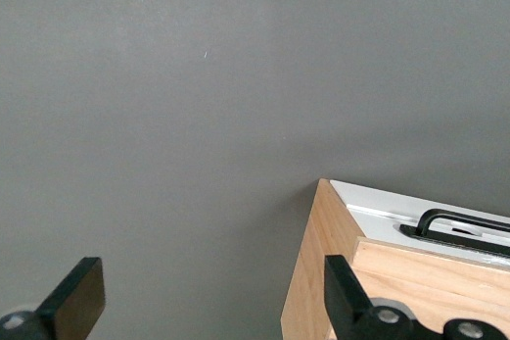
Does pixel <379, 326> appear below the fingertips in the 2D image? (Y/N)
Y
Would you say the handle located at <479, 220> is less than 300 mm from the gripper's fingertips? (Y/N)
N
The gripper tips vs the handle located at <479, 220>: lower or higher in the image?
lower
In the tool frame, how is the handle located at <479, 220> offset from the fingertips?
right: 282 mm, down: 55 mm, forward: 259 mm
